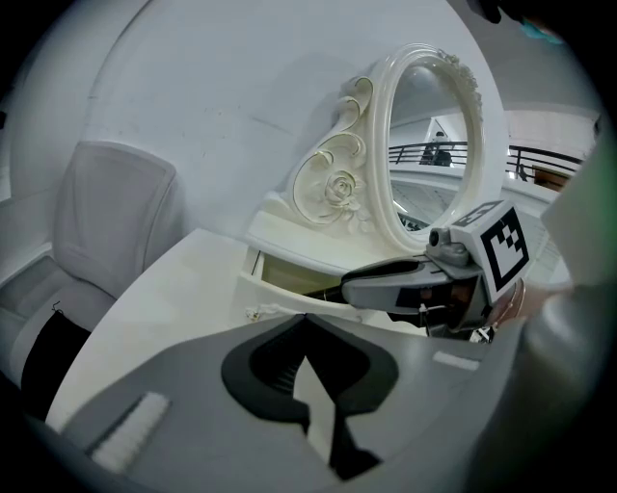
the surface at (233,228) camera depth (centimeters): 30
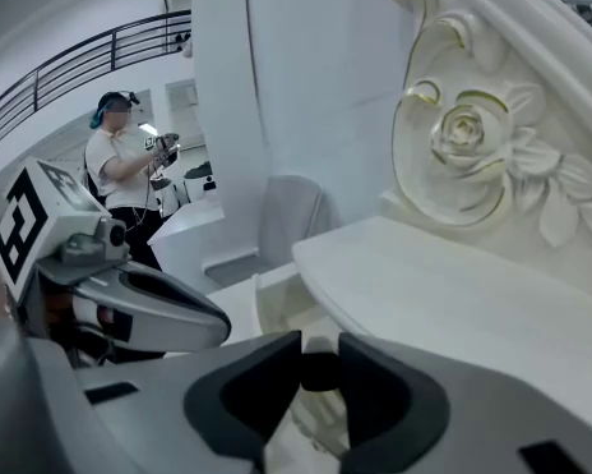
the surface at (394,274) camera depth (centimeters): 13
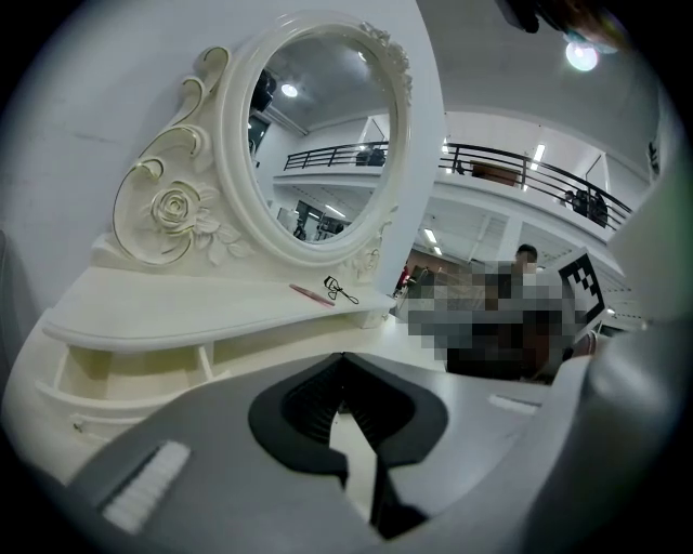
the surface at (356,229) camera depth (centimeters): 47
